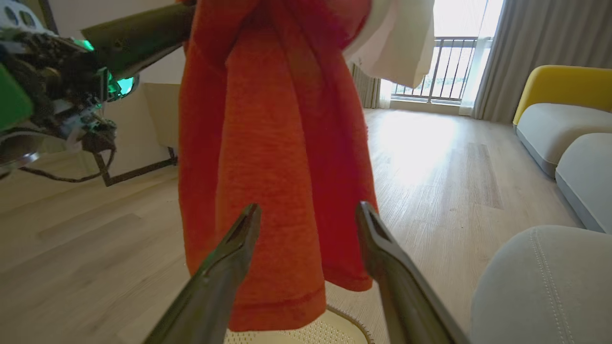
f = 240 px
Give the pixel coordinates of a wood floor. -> (416, 139)
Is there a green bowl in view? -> No.
